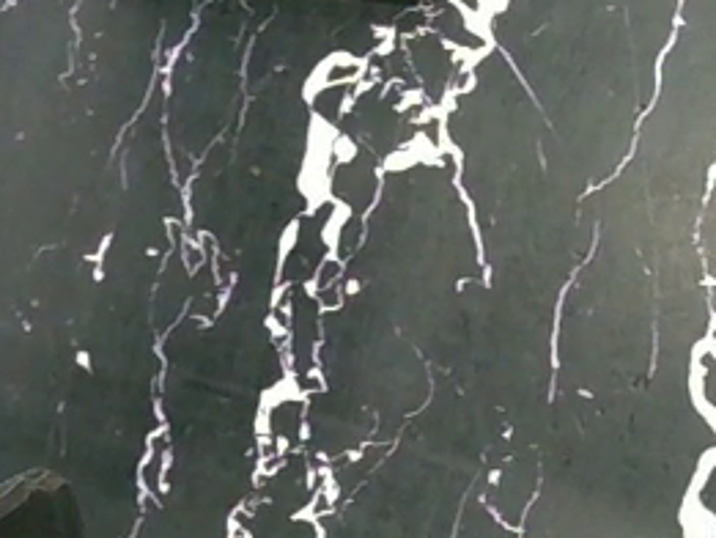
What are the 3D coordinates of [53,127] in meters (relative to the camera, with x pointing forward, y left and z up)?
(0.421, 0.103, 0.047)

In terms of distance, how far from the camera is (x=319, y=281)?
0.38m

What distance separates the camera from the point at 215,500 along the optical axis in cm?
37.9

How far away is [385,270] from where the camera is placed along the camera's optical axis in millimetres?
368

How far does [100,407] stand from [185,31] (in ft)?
0.42

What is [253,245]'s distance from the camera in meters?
0.39

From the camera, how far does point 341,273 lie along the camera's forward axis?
0.37m

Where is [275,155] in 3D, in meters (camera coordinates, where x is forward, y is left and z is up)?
(0.388, 0.025, 0.036)

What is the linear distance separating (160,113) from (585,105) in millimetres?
143

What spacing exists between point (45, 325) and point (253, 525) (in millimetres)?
103

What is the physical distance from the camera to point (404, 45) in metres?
0.38

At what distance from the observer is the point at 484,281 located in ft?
1.17

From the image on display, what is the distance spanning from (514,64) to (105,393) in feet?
0.56

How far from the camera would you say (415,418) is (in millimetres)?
358

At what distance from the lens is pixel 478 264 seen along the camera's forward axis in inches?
14.07

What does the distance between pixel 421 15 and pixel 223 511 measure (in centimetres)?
16.8

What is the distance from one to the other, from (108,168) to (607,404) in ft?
0.61

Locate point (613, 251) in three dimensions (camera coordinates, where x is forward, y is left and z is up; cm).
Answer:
(34.3, -7.4, 0.5)
